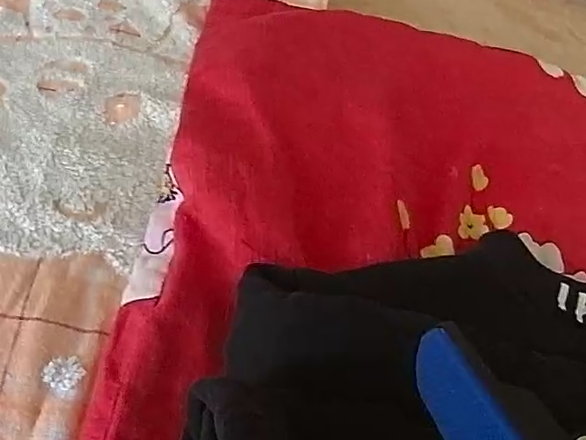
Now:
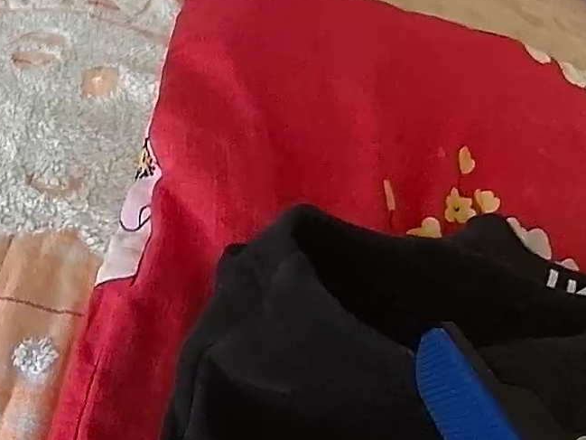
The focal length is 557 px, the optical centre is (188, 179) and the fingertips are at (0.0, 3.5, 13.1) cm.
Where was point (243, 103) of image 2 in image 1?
[260, 128]
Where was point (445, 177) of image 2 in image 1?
[458, 195]
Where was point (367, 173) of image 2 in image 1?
[381, 193]
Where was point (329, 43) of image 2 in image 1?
[345, 66]
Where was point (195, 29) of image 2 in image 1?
[213, 55]
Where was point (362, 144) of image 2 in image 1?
[377, 164]
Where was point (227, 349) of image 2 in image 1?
[245, 365]
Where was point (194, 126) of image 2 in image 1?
[213, 151]
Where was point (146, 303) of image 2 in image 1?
[169, 322]
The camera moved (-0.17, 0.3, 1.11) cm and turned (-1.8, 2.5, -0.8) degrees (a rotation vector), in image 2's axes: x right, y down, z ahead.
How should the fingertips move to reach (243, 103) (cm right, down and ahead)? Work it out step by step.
Same point in image 1: (260, 128)
Lens distortion: small
Without the rotation = (260, 128) rotated by (1.8, -2.5, 0.8) degrees = (236, 111)
Parallax in y = 111 - 103 = 8 px, too small to triangulate
Estimated depth ≈ 27.7 cm
Right of the camera = (x - centre x) * depth / focal length = (243 - 188) * 27.7 / 557 = 2.7 cm
Down from the camera = (y - centre y) * depth / focal length = (103 - 179) * 27.7 / 557 = -3.8 cm
Offset = (right, down, depth) - fingertips = (2.7, -3.8, 27.7) - (0.0, 3.5, 13.1) = (2.7, -7.3, 14.6) cm
Between the fingers? no
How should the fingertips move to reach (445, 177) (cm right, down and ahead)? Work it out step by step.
Same point in image 1: (458, 195)
Lens distortion: too large to triangulate
Estimated depth ≈ 29.6 cm
Right of the camera ≈ 14.8 cm
Down from the camera ≈ -0.1 cm
Offset = (right, down, depth) - fingertips = (14.8, -0.1, 29.6) - (0.0, 3.5, 13.1) = (14.8, -3.6, 16.5) cm
Between the fingers? no
